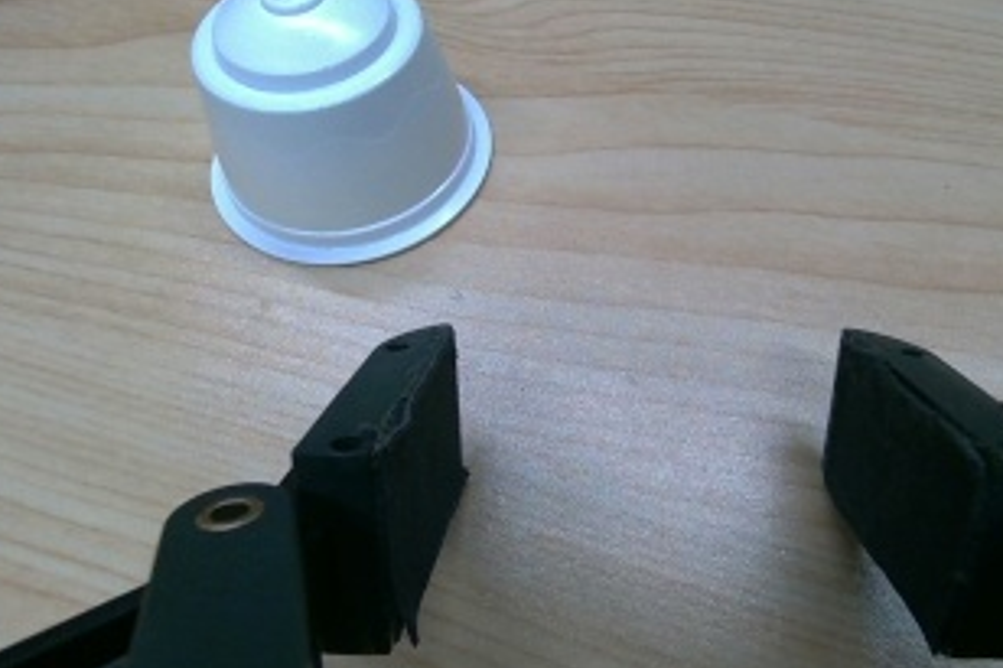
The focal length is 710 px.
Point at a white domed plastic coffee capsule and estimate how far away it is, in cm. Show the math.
Location: (353, 138)
Edges: (213, 133), (467, 93)
Size in the image = sqrt((467 - 213)^2 + (133 - 93)^2) = 257 px
Physical size ≈ 4.4 cm
Distance from the camera = focal length * physical size / size in the image = 710 * 4.4 / 257 = 12.2 cm
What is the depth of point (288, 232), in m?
0.12
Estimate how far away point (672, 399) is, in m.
0.11
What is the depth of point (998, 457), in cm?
6.2
